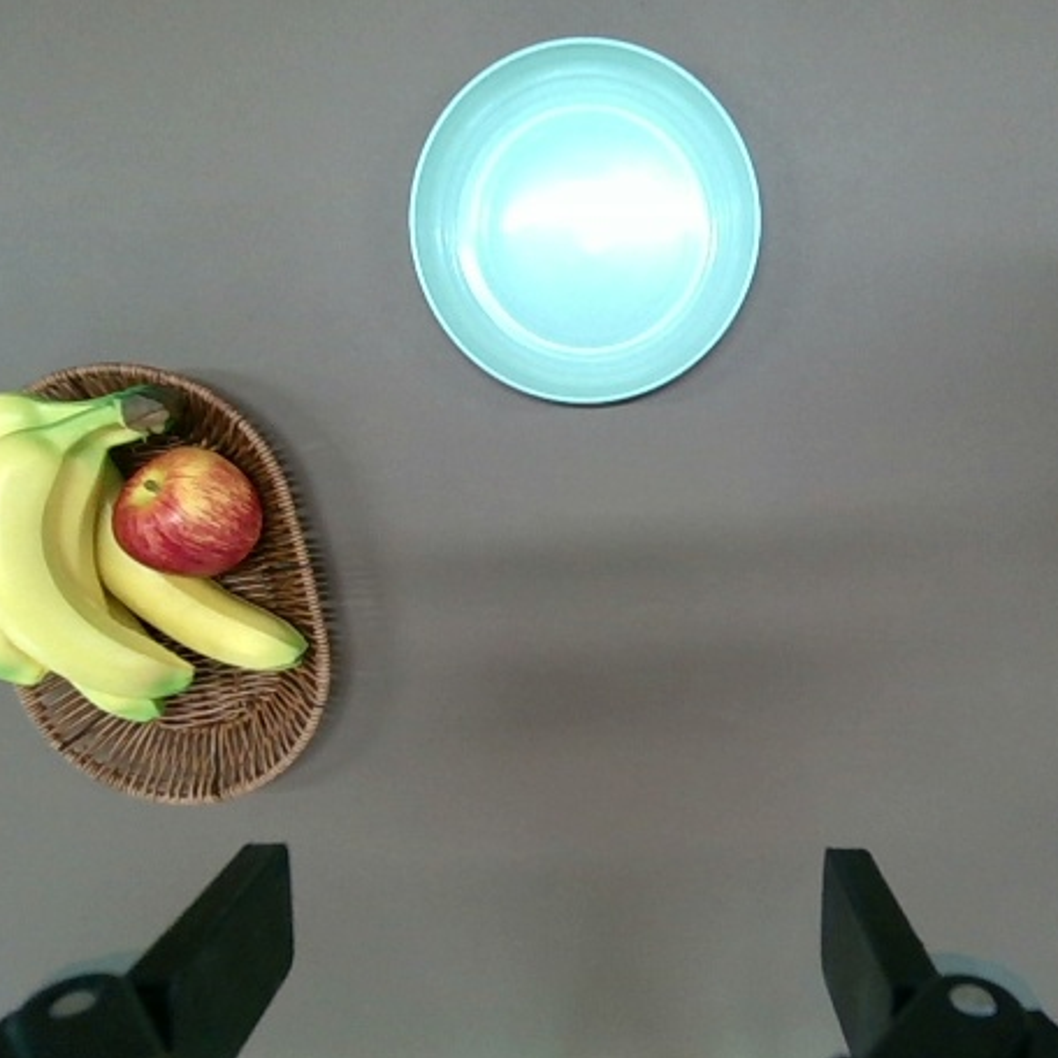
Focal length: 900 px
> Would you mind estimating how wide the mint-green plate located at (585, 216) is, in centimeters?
Best guess: 20.0 centimeters.
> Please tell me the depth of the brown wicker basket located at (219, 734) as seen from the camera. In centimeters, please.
That's 57.8 centimeters.
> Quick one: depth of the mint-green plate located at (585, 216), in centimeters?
The camera is 51.9 centimeters from the mint-green plate located at (585, 216).
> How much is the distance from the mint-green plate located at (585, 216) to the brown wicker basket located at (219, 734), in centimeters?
Estimated: 39.8 centimeters.
